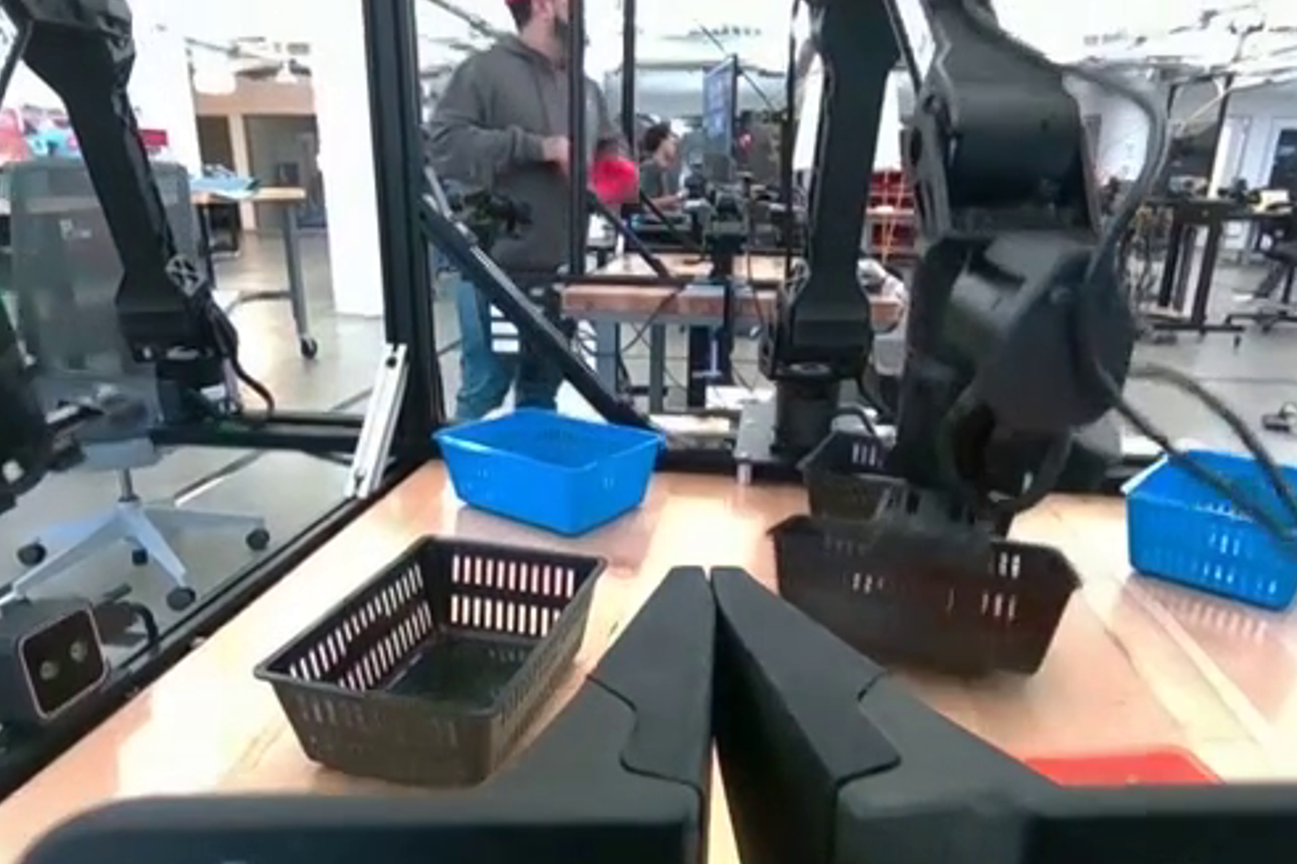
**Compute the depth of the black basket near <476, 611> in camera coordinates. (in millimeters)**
about 510 millimetres

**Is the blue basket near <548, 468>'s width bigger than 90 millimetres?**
yes

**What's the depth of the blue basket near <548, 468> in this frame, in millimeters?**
about 635 millimetres

